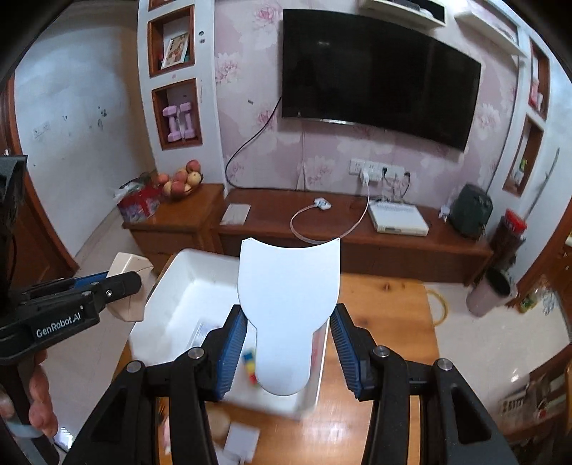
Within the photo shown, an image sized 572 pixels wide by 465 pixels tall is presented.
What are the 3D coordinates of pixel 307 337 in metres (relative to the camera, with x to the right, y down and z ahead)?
(0.009, 0.041, 0.101)

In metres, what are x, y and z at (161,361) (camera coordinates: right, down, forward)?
(-0.240, 0.204, 0.326)

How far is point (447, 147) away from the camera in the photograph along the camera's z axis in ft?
3.076

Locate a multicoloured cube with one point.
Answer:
(250,361)

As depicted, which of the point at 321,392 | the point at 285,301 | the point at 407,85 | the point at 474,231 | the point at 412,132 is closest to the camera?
the point at 285,301

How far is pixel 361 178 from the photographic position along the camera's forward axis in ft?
3.817

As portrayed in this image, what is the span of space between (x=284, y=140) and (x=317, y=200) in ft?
1.235

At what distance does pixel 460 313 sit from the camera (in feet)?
3.519

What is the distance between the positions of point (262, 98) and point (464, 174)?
1290mm

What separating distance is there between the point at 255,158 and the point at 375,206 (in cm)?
71.6

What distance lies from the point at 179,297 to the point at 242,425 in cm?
28.3

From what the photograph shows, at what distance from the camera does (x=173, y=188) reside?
3.100ft

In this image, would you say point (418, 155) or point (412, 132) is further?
point (418, 155)

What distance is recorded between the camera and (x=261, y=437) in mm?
252

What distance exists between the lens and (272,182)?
4.172 feet

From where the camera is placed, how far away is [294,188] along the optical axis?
128.3 centimetres

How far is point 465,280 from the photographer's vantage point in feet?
3.890

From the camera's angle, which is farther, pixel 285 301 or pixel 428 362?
pixel 428 362
